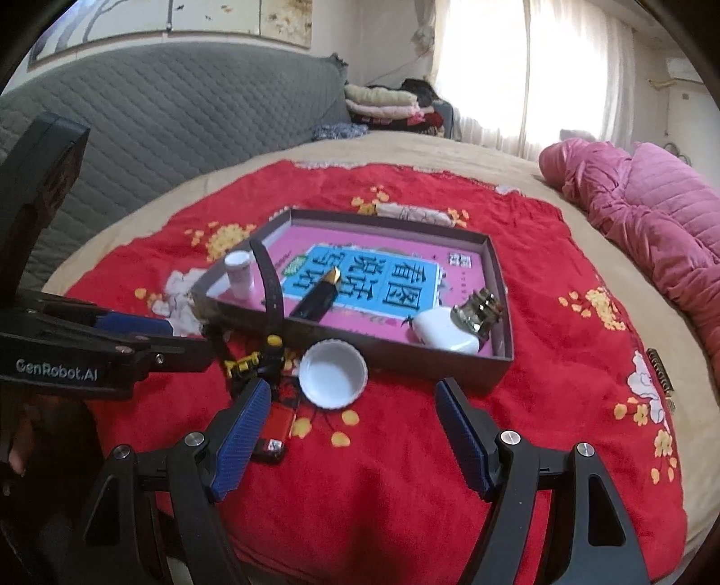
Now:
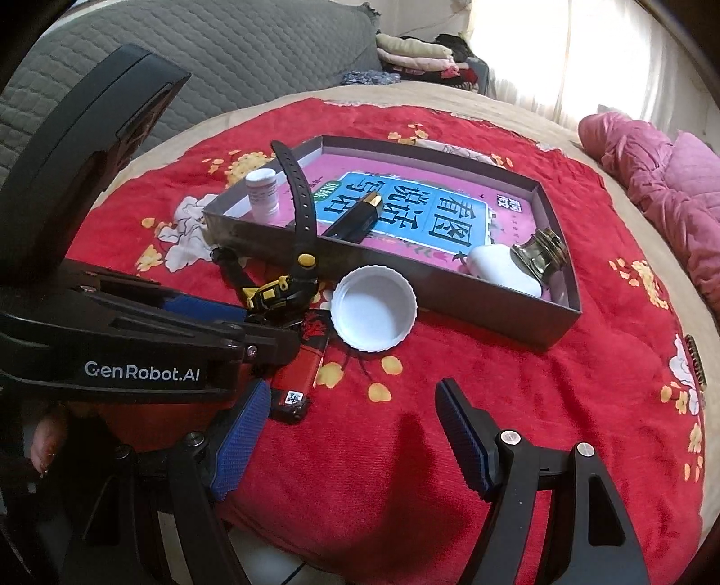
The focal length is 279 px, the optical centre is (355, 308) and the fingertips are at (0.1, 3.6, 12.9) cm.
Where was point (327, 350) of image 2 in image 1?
[299, 408]
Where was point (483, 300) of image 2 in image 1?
[424, 360]
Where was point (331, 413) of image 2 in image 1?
[303, 457]
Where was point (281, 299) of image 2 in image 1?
[253, 371]
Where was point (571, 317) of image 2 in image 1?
[504, 365]
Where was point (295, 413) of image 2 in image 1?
[276, 456]
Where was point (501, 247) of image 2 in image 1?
[444, 309]
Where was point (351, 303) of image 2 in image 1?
[315, 370]
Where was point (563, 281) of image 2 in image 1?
[502, 331]
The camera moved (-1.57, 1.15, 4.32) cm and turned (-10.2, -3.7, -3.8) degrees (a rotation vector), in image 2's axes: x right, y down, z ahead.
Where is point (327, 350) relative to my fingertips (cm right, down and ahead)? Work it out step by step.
In image 1: (299, 408)
Lens distortion: too large to triangulate
Depth ≈ 16.2 cm
Right of the camera = (x - centre x) × depth / focal length = (327 - 355) × 16.2 / 279 = -1.6 cm
Down from the camera = (y - centre y) × depth / focal length = (350 - 308) × 16.2 / 279 = 2.4 cm
Offset = (right, down, depth) - fingertips = (-1.6, 2.4, 16.2) - (0.1, 3.6, 12.9) = (-1.7, -1.2, 3.3) cm
Between the fingers? no
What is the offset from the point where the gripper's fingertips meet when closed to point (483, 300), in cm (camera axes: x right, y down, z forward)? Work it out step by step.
In image 1: (424, 360)
Lens distortion: too large to triangulate
Depth ≈ 15.6 cm
Right of the camera ≈ 7.8 cm
Down from the camera ≈ -0.5 cm
Offset = (right, down, depth) - fingertips = (7.8, -0.5, 15.6) - (0.1, 3.6, 12.9) = (7.7, -4.1, 2.7) cm
Between the fingers? no
